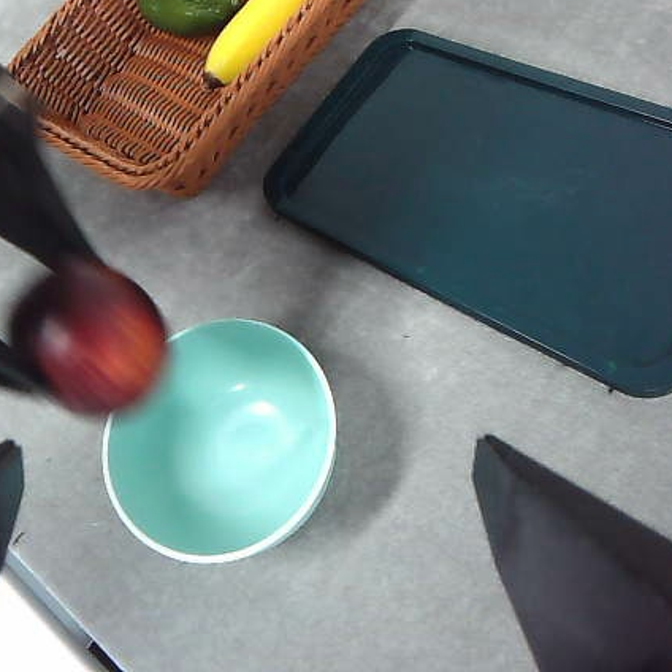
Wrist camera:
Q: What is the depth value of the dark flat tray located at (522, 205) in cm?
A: 40.8 cm
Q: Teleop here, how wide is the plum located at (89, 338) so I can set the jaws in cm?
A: 5.3 cm
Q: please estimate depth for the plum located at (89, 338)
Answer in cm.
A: 22.9 cm
